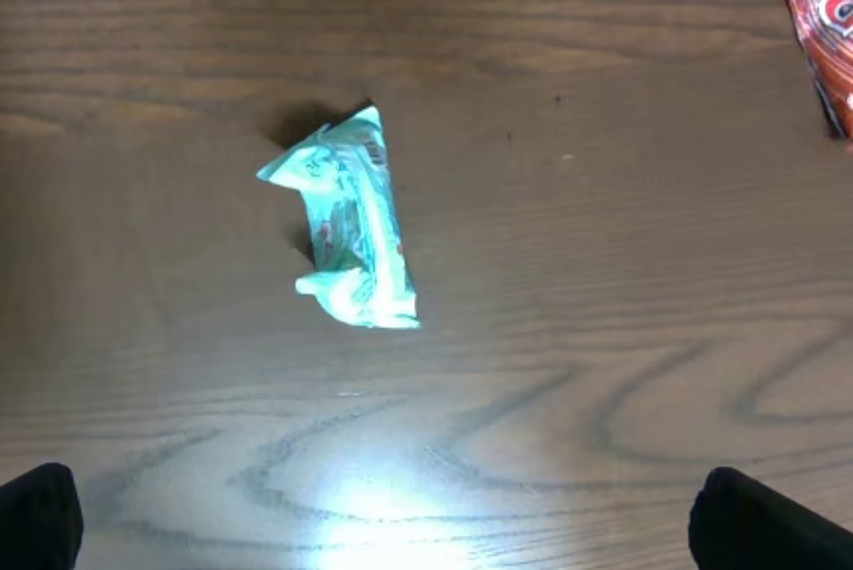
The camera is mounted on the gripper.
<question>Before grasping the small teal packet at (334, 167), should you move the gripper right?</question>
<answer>nope</answer>
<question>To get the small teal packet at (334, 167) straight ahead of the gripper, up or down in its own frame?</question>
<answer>Move down.</answer>
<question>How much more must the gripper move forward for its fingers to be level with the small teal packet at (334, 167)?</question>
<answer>Roughly 282 millimeters ahead of the tips.</answer>
